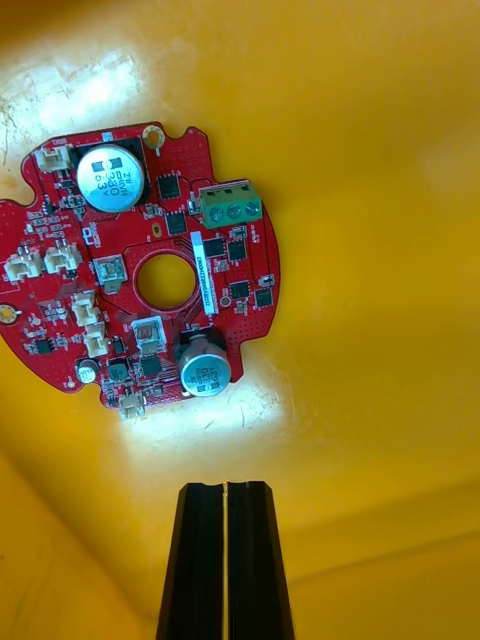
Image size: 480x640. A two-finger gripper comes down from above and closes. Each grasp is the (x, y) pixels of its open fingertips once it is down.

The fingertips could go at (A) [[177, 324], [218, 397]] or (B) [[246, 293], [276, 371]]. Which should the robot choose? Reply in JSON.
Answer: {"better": "A", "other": "misses"}

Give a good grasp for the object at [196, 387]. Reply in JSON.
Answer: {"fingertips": [[145, 368], [256, 351]]}

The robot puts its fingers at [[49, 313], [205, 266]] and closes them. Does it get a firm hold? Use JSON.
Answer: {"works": false, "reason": "misses"}

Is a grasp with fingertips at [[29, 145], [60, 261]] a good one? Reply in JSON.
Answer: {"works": false, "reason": "misses"}

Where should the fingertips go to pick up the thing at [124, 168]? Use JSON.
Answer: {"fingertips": [[61, 114], [164, 230]]}

